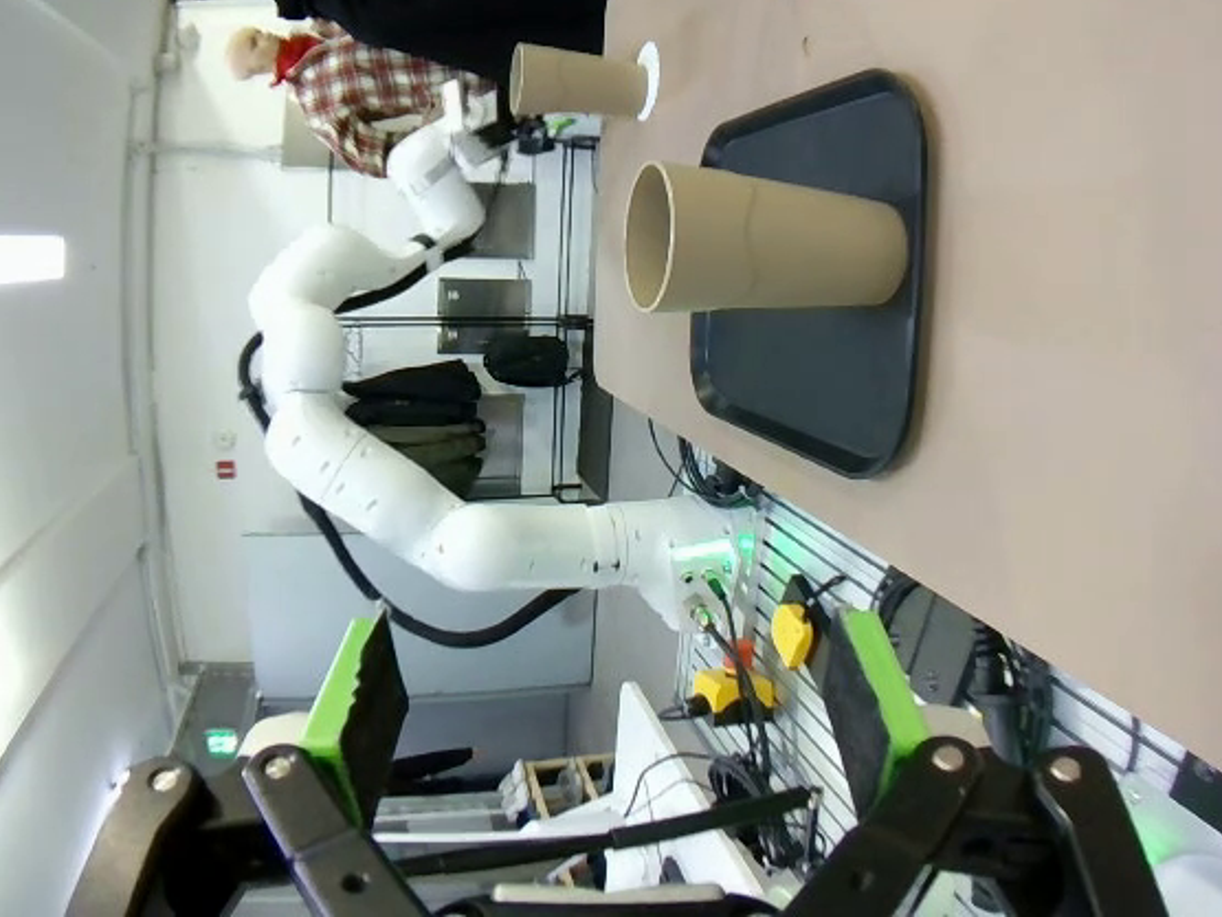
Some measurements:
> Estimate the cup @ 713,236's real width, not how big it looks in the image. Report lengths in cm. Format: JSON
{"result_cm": 7.2}
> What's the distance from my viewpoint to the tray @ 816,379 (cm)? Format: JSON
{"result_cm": 56.3}
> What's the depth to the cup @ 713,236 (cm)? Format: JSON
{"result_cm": 40.6}
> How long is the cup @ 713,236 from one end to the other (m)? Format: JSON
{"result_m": 0.173}
